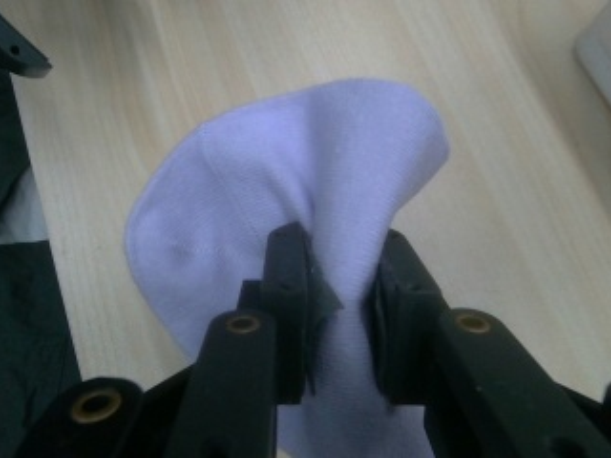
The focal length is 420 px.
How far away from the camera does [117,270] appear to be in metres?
0.178

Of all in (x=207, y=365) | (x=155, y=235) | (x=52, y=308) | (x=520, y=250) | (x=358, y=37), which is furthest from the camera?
(x=52, y=308)

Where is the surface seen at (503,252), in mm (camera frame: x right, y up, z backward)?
(84, -10, -178)

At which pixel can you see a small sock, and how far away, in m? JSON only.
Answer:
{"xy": [291, 201], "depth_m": 0.101}

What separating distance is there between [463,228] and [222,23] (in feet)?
0.495

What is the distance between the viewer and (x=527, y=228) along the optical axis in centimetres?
18.0

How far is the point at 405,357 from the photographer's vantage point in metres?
0.077

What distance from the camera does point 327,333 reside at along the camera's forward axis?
83 millimetres

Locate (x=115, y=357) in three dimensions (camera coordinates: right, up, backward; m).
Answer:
(-0.079, -0.054, -0.170)

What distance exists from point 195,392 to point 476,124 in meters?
0.179

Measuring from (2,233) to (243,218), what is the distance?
236 millimetres

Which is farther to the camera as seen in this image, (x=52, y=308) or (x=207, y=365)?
(x=52, y=308)

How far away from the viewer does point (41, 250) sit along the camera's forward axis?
26.1cm

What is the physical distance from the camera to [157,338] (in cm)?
17.2

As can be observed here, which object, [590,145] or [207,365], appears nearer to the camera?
[207,365]

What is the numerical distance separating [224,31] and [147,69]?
0.138 ft

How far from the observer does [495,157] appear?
18.7cm

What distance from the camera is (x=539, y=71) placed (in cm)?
19.7
